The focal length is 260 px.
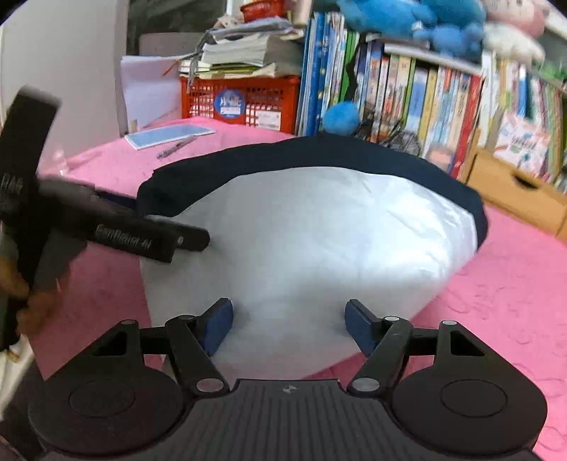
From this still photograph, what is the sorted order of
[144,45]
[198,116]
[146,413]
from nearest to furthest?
[146,413] < [144,45] < [198,116]

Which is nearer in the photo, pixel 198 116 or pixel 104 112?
pixel 104 112

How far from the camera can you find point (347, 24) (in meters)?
0.388

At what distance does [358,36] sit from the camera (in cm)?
39.5

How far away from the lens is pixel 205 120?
2.002ft

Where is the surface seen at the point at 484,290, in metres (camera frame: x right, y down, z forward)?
(0.174, 0.043, 0.192)

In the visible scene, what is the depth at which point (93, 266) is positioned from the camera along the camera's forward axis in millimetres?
172

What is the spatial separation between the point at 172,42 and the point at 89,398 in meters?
0.798

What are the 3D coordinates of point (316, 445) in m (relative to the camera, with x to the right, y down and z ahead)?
(0.005, 0.036, 0.038)

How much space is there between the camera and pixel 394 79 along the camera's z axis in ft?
1.373

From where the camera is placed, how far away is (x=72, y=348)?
11.0 cm

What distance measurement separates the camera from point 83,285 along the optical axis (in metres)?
0.155

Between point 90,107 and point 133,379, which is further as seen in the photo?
point 90,107

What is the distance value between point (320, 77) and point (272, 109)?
125 millimetres

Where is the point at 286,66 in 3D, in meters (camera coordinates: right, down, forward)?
(-0.008, -0.340, 0.435)

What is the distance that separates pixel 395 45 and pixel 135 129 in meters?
0.626

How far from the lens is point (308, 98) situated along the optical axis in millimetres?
488

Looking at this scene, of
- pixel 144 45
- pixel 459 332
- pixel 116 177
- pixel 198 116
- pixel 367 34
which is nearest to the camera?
pixel 459 332

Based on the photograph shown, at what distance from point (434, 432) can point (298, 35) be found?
591mm

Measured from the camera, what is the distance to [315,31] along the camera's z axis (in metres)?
0.405

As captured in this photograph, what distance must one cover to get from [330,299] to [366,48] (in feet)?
1.618

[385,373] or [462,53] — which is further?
[462,53]

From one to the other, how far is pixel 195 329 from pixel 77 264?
0.164 m
